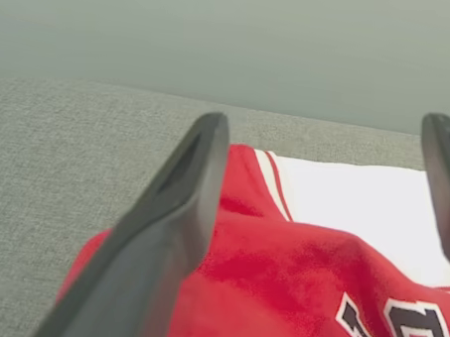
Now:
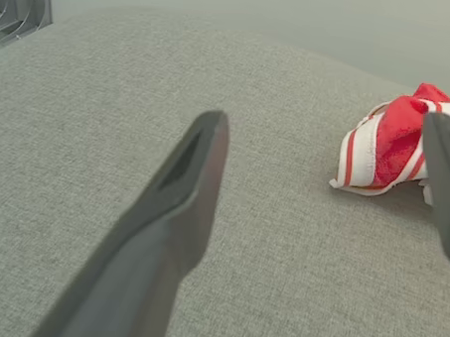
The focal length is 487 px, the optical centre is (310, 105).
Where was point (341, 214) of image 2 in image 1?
out of view
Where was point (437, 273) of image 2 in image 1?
out of view
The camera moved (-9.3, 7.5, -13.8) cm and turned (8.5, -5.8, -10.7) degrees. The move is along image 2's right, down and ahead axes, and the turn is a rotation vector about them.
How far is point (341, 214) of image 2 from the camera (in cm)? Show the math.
Same point in image 1: out of view, so can't triangulate
Depth: about 29.4 cm
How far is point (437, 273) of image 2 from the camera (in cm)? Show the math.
Same point in image 1: out of view, so can't triangulate
Depth: about 27.5 cm
